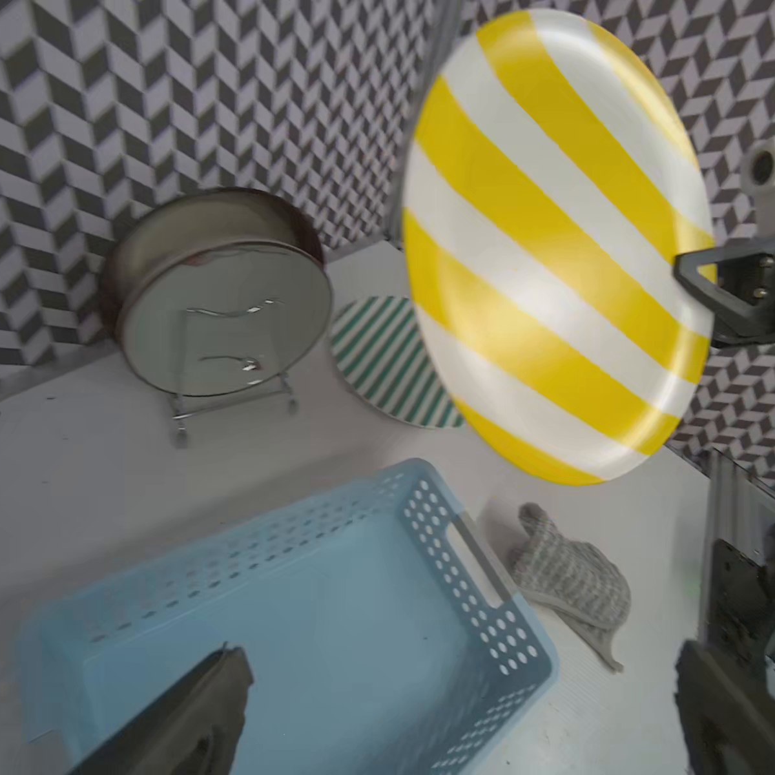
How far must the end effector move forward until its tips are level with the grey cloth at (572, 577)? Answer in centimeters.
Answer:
About 26.5 centimeters
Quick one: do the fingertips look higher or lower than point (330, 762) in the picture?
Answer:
Higher
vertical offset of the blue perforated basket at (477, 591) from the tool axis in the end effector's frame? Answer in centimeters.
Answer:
Down 23.5 centimeters
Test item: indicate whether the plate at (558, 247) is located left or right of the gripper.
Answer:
Right
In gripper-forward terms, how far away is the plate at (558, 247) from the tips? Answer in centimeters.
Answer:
About 21.2 centimeters
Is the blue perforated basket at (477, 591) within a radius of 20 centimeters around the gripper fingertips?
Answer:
No
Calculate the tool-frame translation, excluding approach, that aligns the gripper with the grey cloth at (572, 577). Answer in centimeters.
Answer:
Right 15.7 centimeters, then down 26.4 centimeters
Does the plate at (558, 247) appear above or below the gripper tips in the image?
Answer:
Above
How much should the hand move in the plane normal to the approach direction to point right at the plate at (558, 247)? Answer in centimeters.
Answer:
Right 8.3 centimeters, then up 5.0 centimeters
